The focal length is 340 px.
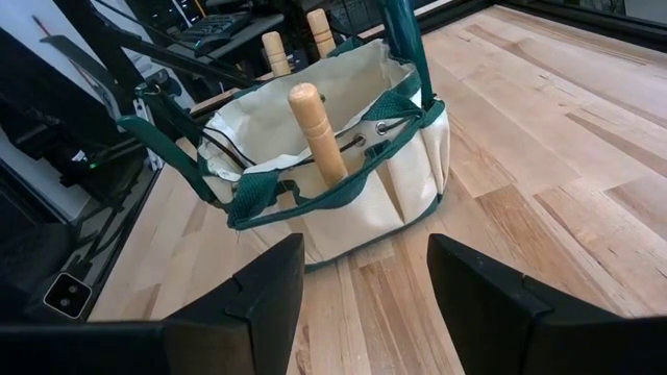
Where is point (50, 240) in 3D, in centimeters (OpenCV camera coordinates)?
(-107.3, 19.3, 122.8)

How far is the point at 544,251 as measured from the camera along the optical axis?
0.26 meters

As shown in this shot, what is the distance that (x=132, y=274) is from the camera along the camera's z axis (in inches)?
16.73

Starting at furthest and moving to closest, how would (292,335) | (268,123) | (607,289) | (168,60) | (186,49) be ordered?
(186,49), (168,60), (268,123), (607,289), (292,335)

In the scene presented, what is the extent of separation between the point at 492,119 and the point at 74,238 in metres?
1.46

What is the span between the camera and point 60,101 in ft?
8.91

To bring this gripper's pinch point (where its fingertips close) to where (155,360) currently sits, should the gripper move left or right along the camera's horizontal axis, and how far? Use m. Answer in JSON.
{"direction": "left", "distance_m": 0.030}

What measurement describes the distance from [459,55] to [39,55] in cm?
361.8

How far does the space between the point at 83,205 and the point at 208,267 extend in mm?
3417

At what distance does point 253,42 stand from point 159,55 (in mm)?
482

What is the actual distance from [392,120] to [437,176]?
0.09m

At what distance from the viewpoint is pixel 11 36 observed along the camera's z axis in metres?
2.65

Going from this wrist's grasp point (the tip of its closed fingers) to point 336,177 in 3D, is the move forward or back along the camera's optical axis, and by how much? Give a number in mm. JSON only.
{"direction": "forward", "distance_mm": 110}

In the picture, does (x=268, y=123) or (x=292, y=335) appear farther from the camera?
(x=268, y=123)

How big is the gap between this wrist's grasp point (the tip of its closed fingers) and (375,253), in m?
0.21

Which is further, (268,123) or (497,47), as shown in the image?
(497,47)

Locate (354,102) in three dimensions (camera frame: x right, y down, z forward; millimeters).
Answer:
(14, -85, 334)

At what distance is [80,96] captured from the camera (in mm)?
2931

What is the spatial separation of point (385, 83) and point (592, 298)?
0.767ft

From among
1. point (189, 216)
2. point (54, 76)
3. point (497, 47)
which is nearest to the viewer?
point (189, 216)

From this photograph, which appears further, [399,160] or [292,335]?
[399,160]

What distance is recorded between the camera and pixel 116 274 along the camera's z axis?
0.44 meters

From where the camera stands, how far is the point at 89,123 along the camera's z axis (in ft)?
9.34

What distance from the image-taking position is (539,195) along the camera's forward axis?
0.975 feet

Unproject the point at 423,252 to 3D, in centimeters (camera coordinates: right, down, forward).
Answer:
(7.3, 5.7, 29.6)

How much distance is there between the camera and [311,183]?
0.770ft

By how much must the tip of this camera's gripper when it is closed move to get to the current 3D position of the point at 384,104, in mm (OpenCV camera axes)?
(19, -76, 121)
